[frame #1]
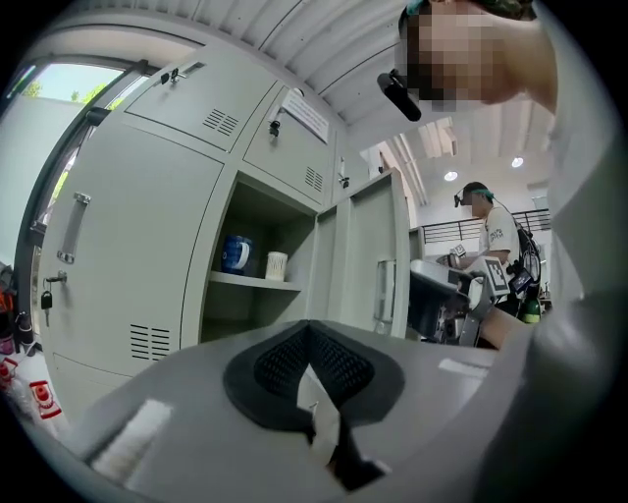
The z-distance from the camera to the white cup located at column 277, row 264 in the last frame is 16 inches.
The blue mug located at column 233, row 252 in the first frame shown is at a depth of 13 inches.
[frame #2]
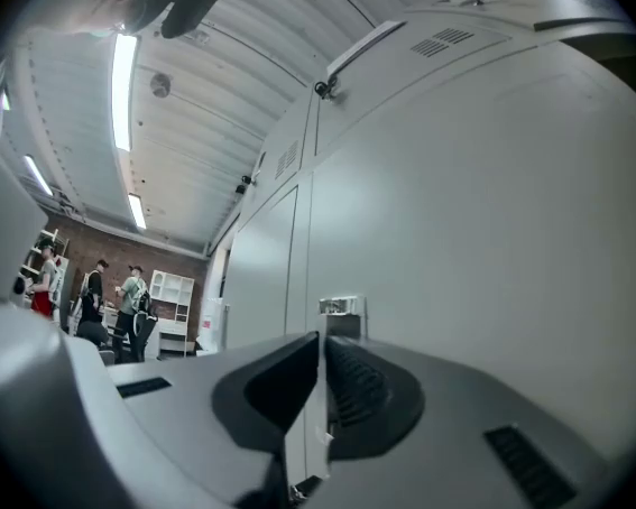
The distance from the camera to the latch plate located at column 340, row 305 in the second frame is 4 inches.
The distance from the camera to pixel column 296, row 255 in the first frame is 18 inches.
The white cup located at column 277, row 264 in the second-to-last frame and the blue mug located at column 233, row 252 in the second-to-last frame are 5 inches apart.
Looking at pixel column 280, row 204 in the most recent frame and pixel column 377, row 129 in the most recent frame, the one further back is pixel column 280, row 204 in the most recent frame.
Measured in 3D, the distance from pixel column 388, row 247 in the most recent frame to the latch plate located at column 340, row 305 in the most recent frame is 2 inches.
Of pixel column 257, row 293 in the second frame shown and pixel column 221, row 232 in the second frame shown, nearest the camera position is pixel column 257, row 293 in the second frame shown.
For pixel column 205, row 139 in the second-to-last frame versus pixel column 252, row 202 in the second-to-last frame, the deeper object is pixel column 252, row 202 in the second-to-last frame.
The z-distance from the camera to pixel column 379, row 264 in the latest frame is 4 inches.
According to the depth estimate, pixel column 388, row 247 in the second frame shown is 4 inches from the camera.
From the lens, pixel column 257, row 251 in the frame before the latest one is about 24 inches away.
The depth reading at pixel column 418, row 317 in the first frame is 8 inches.
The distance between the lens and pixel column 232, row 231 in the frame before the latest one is 21 inches.
